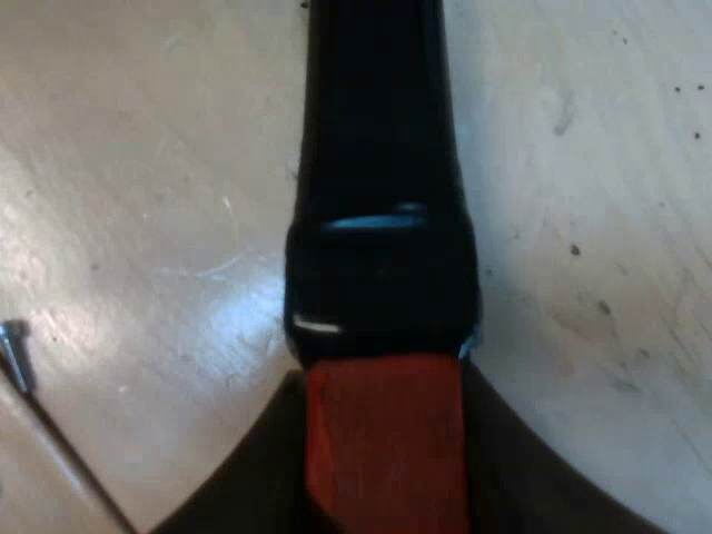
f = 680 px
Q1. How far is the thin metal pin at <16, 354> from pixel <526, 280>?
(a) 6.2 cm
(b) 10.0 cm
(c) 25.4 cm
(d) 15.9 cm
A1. b

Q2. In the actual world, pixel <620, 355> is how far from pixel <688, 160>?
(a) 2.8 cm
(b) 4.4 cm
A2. b

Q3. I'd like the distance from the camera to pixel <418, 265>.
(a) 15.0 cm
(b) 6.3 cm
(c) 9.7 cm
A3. c

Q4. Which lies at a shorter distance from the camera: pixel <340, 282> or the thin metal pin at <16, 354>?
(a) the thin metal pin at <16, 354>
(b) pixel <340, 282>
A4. b

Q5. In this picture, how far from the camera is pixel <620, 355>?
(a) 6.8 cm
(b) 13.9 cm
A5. b

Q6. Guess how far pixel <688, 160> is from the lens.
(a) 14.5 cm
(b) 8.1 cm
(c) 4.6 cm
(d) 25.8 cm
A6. a

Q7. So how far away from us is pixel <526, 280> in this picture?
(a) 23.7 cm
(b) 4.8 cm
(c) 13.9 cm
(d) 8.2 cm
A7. c

